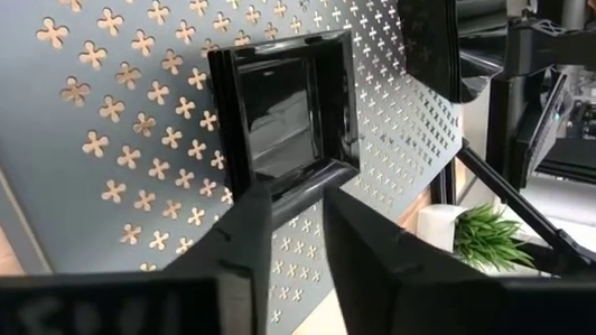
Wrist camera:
Query: What's the remaining forward stroke to the square black plate at pixel (283,115)?
Result: 3.9 cm
Query: How far across, left or right, is the square black plate at pixel (283,115) from the jaws?
Result: 0.4 cm left
Query: Measure how far the square black plate at pixel (283,115) sits above or below the gripper's centerline in the wrist view.
Result: 1.5 cm up
